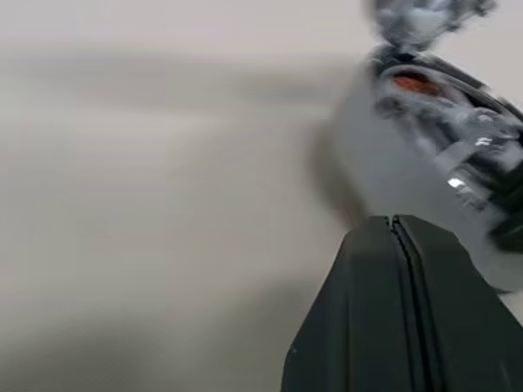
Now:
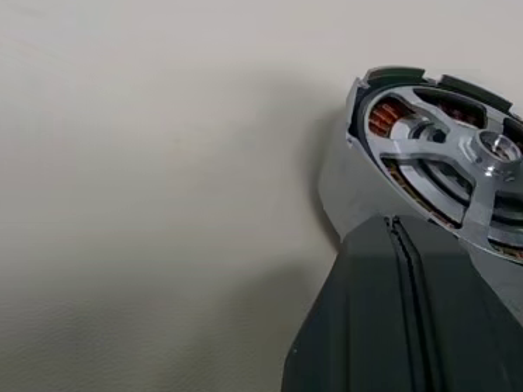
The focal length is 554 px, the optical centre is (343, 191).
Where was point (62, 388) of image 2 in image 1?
[26, 365]
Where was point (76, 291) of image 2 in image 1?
[47, 280]
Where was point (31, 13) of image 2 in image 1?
[26, 43]
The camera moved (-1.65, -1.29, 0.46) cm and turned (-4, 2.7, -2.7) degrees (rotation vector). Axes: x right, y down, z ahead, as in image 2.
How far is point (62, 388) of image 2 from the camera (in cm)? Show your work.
In image 1: (26, 365)
Lens distortion: small
Corrected for the turn = (26, 365) rotated by (4, -2.7, 2.7) degrees = (-10, 312)
Shift in y = 312 − 388 = -76 px
Pixels from centre = 312 − 191 = 121 px
Depth = (focal length × move down − pixels from centre × move ahead) ÷ shift = (554 × (-1.29) − 121 × 0.46) ÷ (-76) = (-714.66 − 55.66) ÷ (-76) = -770.32 ÷ (-76) = 10.1 cm
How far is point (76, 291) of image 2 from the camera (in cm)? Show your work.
In image 1: (47, 280)
Lens distortion: small
Corrected for the turn = (47, 280) rotated by (4, -2.7, 2.7) degrees = (12, 228)
Shift in x = 12 − 76 = -64 px
Pixels from centre = 12 − 343 = -331 px
Depth = (focal length × move right − pixels from centre × move ahead) ÷ shift = (554 × (-1.65) − (-331) × 0.46) ÷ (-64) = (-914.1 − (-152.26)) ÷ (-64) = -761.84 ÷ (-64) = 11.9 cm
